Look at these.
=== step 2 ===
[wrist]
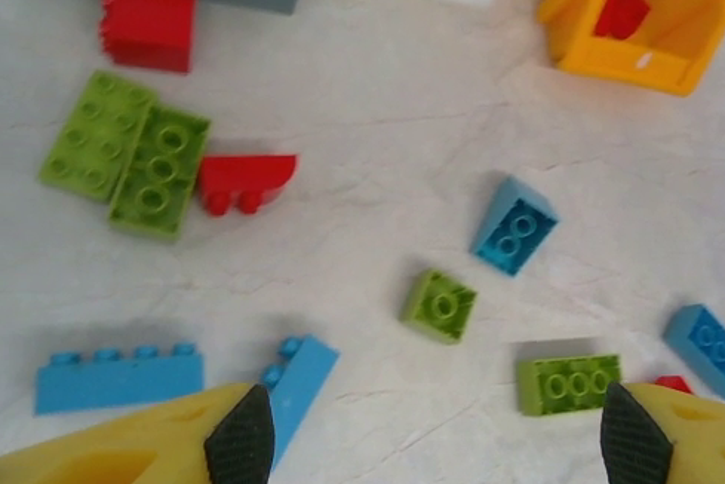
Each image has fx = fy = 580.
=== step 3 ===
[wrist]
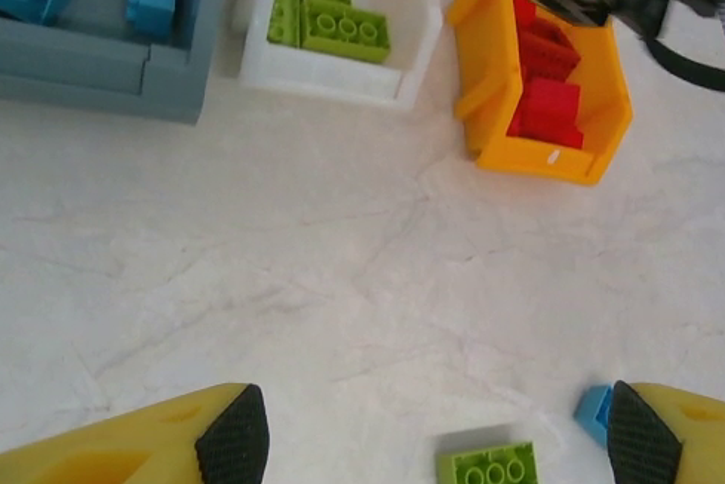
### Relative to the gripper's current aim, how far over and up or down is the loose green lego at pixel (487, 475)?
Move the gripper 3.3 centimeters right and 24.1 centimeters down.

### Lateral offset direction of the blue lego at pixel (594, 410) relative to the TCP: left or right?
Looks like right.

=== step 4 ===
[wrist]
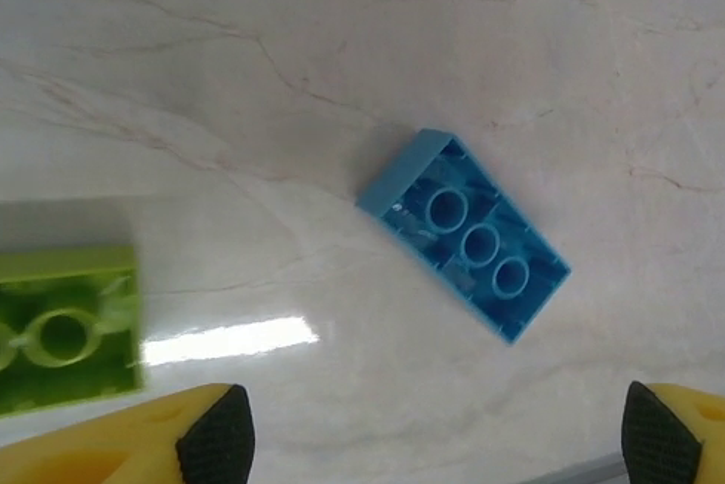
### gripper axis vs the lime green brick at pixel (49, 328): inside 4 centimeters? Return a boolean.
false

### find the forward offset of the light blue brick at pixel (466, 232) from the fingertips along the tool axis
About 7.7 centimeters along the axis.

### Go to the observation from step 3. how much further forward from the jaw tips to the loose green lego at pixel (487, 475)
17.8 centimeters.

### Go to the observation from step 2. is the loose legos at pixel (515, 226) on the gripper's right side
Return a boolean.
true

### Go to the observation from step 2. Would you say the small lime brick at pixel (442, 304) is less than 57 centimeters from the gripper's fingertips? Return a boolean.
true

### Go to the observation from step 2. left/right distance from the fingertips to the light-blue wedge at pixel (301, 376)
For the light-blue wedge at pixel (301, 376): 6.2 centimeters left.

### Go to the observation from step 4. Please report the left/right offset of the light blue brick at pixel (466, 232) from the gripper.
That's 0.9 centimeters right.

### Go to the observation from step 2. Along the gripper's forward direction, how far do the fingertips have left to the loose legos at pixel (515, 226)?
Looks like 24.0 centimeters.

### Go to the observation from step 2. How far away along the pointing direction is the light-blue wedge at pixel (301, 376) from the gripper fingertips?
The light-blue wedge at pixel (301, 376): 14.0 centimeters.

